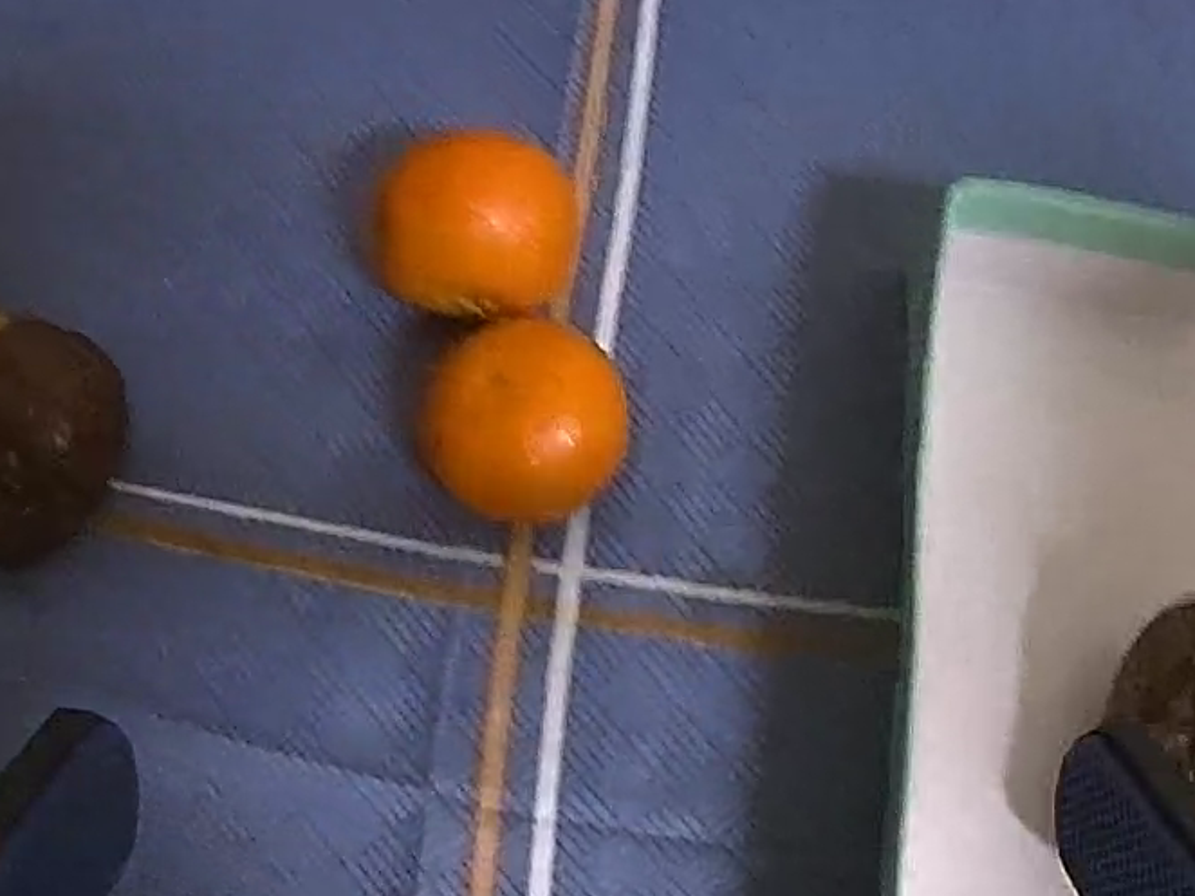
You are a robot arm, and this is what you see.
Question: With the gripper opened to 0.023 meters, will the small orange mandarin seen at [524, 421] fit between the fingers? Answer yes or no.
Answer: no

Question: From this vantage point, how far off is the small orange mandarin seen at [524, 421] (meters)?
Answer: 0.180 meters

